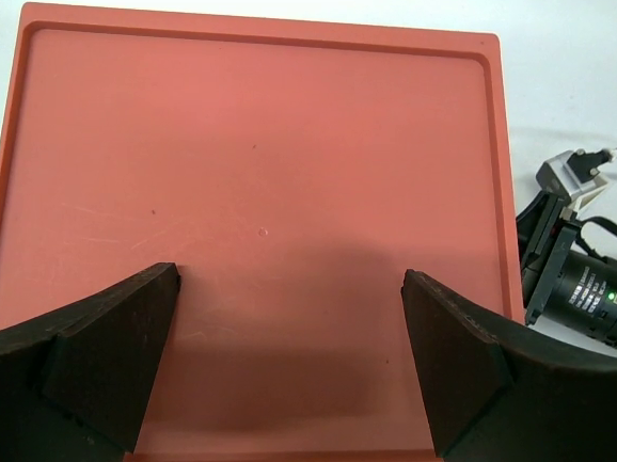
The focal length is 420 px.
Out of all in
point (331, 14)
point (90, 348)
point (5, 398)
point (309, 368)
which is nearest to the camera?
point (5, 398)

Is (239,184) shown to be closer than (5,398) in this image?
No

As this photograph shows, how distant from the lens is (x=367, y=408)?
0.148 meters

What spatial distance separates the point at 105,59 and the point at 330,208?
10.6 centimetres

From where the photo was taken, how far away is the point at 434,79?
177mm

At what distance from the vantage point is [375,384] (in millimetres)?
149

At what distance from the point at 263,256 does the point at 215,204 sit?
0.087 ft

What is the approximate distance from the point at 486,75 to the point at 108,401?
0.184 metres

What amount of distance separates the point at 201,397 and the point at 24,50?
0.144 m

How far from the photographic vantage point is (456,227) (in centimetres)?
16.5

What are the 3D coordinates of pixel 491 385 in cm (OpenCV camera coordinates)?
(3.5, 3.0, 8.0)

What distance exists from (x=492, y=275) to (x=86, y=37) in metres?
0.185

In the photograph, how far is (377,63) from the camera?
6.89 inches

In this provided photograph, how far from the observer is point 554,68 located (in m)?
0.444

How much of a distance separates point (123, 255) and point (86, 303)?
0.159 feet

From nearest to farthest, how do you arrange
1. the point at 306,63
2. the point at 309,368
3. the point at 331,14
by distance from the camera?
the point at 309,368, the point at 306,63, the point at 331,14

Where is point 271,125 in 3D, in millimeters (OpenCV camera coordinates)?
(-14, -41, 164)

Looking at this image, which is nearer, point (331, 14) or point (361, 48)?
point (361, 48)

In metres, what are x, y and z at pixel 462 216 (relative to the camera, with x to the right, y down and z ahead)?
(0.061, -0.006, 0.167)

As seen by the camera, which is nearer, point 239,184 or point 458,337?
point 458,337

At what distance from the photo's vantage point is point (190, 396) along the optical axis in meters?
0.141

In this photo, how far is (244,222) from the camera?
0.512 ft

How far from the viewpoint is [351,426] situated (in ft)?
0.478
